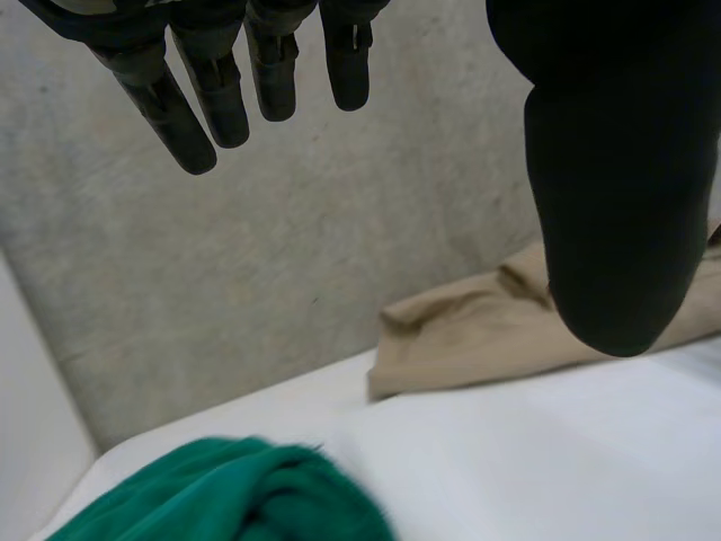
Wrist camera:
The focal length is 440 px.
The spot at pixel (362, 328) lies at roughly 66.6 cm from the camera.
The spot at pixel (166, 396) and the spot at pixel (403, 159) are 48.3 cm apart.
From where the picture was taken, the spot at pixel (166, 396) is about 63.0 cm away.
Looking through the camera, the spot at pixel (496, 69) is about 64.2 cm away.
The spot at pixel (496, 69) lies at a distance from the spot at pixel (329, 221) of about 33.0 cm.
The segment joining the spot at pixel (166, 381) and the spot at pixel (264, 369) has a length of 13.8 cm.
